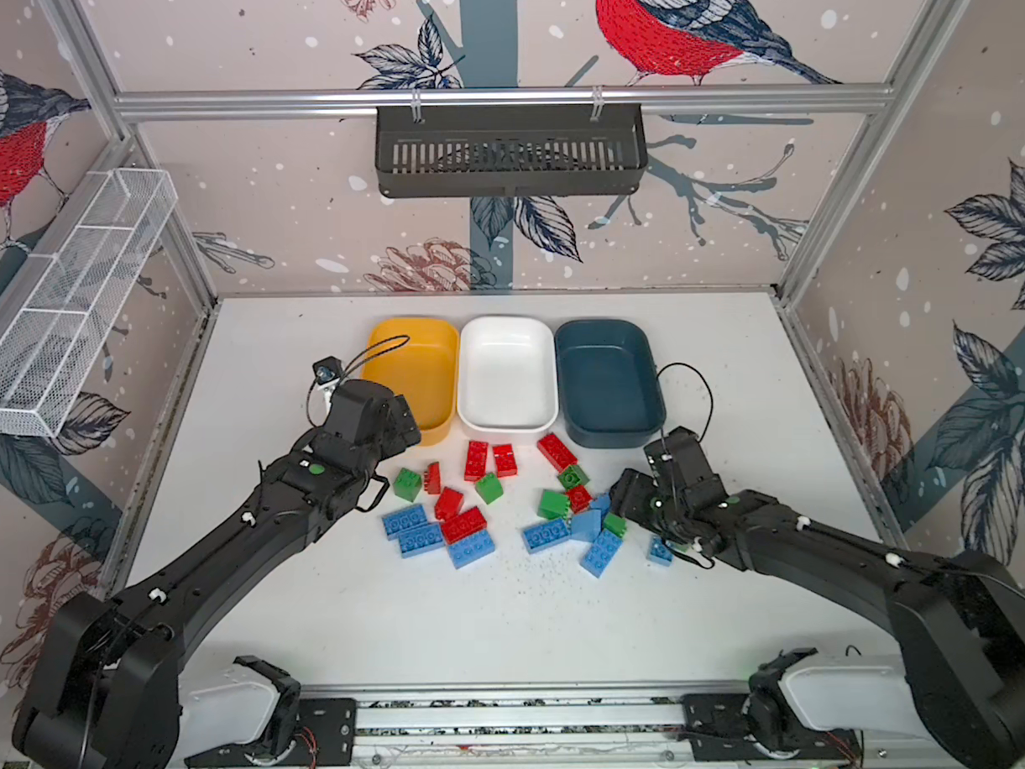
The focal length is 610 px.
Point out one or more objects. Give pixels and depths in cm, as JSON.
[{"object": "blue lego", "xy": [540, 536], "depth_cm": 89.2}, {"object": "red lego", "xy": [469, 522], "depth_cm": 90.8}, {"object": "black hanging wire basket", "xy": [440, 151], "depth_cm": 108.2}]
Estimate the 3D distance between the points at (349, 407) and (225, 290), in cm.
74.9
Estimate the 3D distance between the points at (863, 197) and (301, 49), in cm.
95.4
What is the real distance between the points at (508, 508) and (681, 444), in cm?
32.5
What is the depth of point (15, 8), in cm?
78.6
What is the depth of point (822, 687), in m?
0.596
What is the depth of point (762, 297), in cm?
124.5
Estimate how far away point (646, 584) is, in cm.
87.4
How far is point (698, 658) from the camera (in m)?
0.813
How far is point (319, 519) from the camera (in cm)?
58.0
